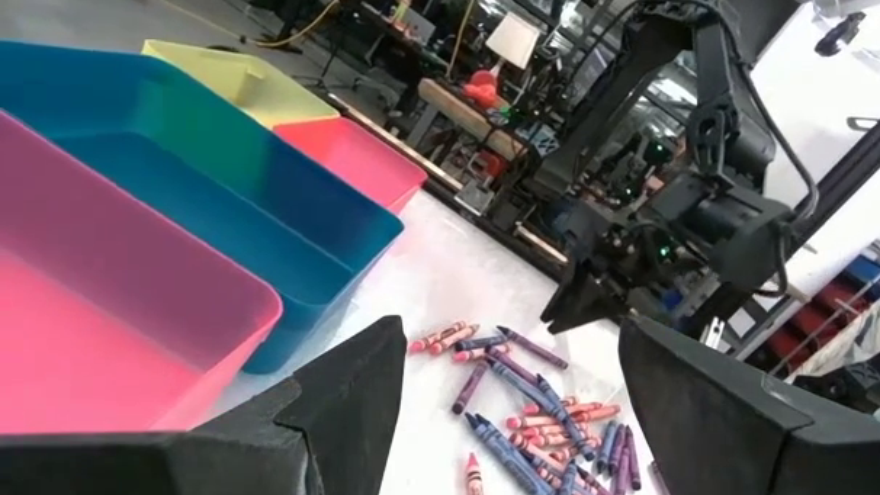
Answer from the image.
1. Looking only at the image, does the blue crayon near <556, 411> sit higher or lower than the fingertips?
In the image, the blue crayon near <556, 411> appears lower than the fingertips.
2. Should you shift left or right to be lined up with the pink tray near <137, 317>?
With respect to the fingers, the pink tray near <137, 317> is located on the left.
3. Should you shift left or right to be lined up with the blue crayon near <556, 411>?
With respect to the fingers, the blue crayon near <556, 411> is located on the right.
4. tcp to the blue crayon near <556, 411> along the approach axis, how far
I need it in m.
The forward distance from the fingertips along the gripper's pointing direction to the blue crayon near <556, 411> is 0.262 m.
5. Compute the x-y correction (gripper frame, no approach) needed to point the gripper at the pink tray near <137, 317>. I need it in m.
To line the gripper up with the pink tray near <137, 317> in its own frame, it should move 0.193 m left and 0.063 m down.
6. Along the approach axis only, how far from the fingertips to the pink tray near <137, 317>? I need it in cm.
Projected onto the approach axis, the distance from the fingertips to the pink tray near <137, 317> comes to 13.3 cm.
